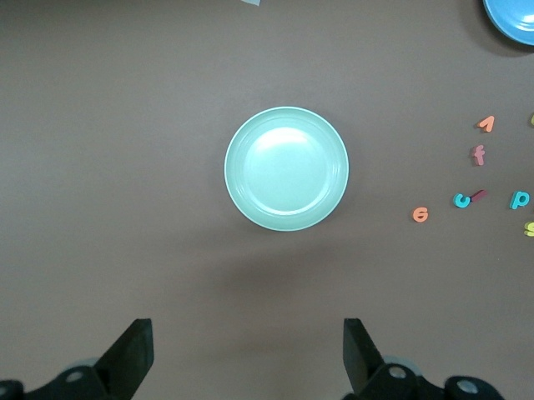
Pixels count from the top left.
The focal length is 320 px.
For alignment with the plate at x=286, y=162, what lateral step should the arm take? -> Estimate: 0.037 m to the right.
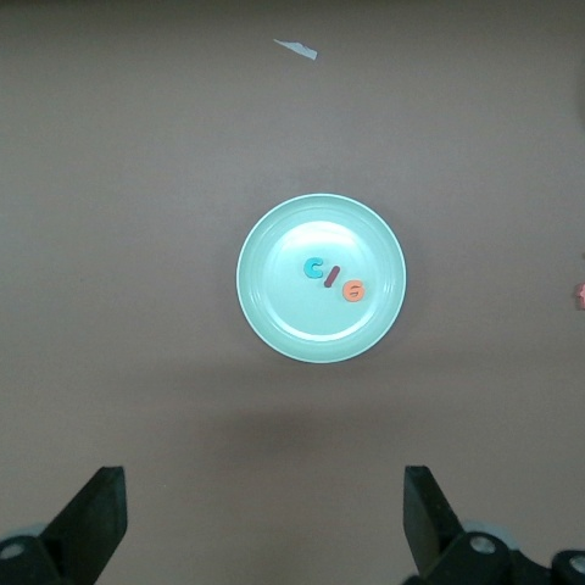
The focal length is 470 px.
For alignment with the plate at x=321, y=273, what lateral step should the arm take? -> Estimate: 0.039 m to the right.
